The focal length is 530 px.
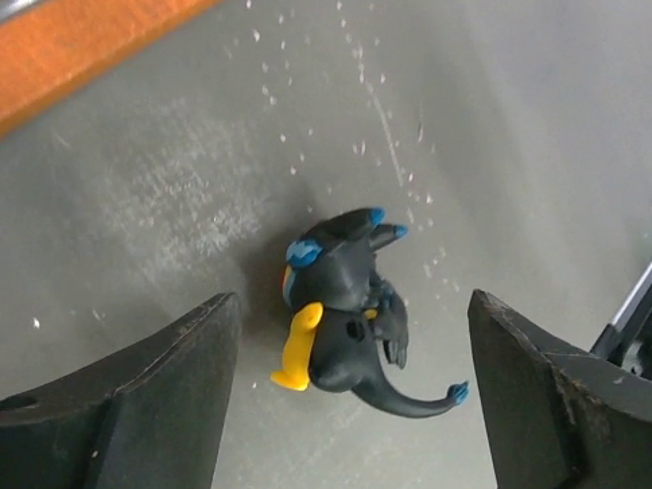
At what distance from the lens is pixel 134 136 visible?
17.0cm

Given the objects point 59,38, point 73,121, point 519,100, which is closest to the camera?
point 59,38

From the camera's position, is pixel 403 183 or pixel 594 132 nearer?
pixel 403 183

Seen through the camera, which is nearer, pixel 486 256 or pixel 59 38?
pixel 59 38

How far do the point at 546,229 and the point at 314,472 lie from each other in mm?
179

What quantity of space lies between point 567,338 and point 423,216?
0.127 meters

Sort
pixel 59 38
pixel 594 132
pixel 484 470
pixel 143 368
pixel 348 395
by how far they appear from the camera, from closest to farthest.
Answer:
pixel 143 368 → pixel 59 38 → pixel 348 395 → pixel 484 470 → pixel 594 132

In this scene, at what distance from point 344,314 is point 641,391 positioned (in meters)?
0.104

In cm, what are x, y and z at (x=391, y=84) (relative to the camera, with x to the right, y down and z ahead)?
(2.9, -7.0, 22.8)

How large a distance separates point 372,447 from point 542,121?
19.6cm

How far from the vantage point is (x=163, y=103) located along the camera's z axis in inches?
6.90

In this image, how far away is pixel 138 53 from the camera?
17.1cm

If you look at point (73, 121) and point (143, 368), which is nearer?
point (143, 368)

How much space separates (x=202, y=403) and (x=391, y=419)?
12.6cm

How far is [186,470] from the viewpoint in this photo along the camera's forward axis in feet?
0.346

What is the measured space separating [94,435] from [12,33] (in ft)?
0.365

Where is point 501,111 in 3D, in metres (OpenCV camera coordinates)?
(0.091, -0.069, 0.268)

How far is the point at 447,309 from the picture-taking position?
0.243 metres

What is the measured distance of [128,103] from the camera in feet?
0.555

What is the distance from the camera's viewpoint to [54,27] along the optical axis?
5.42 inches

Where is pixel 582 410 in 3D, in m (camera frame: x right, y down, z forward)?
(0.036, 0.024, 0.073)

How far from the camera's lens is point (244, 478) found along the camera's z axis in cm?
18.7

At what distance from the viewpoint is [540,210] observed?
283 mm
